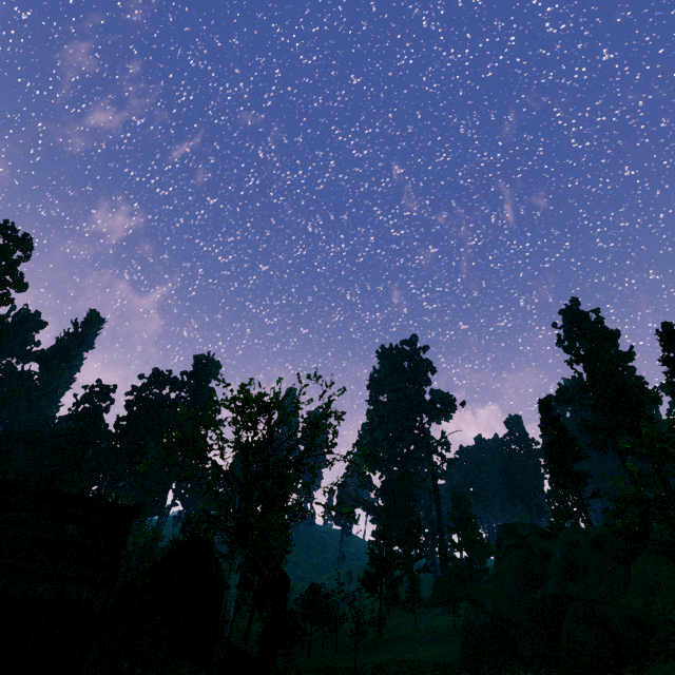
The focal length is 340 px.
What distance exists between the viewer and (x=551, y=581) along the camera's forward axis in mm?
25688

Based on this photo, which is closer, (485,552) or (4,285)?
(485,552)

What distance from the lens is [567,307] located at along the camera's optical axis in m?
66.7

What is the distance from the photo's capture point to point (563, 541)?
34875mm

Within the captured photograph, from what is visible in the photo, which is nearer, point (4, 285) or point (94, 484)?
point (4, 285)

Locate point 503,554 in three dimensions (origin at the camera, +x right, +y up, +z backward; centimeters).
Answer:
(1964, -2563, -3991)

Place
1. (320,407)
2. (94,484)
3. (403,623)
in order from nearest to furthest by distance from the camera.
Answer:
(320,407)
(403,623)
(94,484)

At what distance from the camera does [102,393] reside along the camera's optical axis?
72375 mm

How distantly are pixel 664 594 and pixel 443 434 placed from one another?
4776cm

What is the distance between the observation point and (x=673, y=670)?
16312mm

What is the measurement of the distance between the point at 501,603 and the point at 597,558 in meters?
12.0

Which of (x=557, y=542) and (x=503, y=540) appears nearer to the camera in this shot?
(x=557, y=542)

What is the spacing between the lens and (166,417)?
3012 inches

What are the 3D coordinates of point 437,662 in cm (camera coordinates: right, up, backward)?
(791, -2582, -2678)

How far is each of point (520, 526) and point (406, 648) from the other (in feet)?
63.2

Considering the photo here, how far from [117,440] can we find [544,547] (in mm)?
74261

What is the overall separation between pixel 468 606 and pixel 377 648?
17.3 m

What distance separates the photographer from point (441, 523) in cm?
6969

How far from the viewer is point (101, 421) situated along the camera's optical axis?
2753 inches

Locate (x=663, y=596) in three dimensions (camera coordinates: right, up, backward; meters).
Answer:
(23.21, -18.41, -24.00)

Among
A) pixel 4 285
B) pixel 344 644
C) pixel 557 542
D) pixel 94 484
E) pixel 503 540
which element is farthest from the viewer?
pixel 94 484

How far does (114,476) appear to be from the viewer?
75.7m

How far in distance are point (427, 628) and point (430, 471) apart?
121ft
